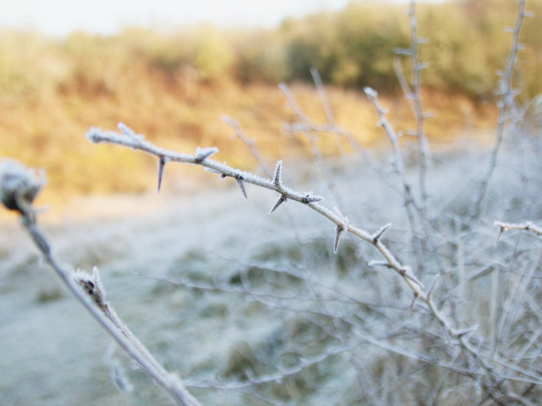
What is the depth value of the thorny branch @ (321, 210)? 18.8 centimeters
